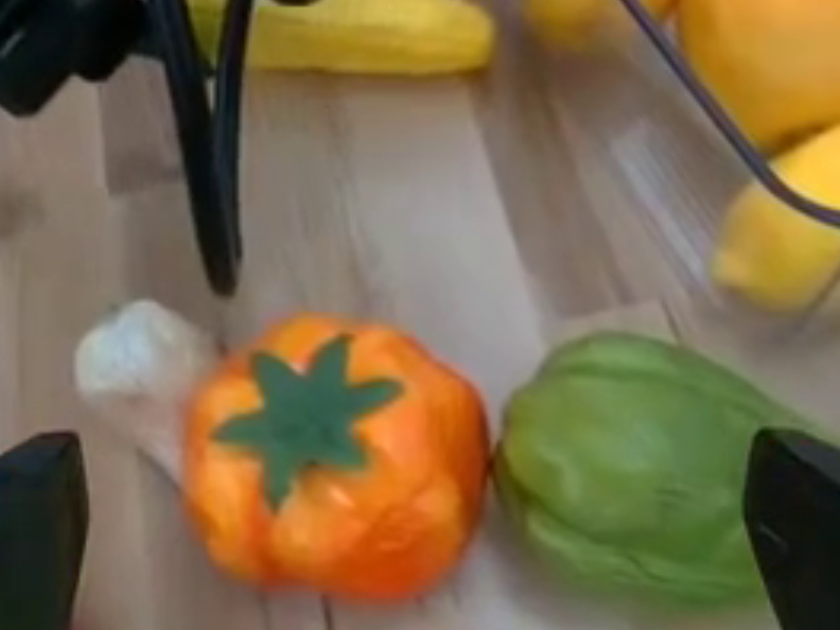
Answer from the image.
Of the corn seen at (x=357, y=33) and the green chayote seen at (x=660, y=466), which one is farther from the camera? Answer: Probably the corn.
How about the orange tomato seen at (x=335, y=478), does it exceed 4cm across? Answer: yes
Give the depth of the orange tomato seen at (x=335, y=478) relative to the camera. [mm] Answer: The camera is 246mm from the orange tomato seen at (x=335, y=478).
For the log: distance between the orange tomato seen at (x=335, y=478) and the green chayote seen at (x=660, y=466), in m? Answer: 0.08m
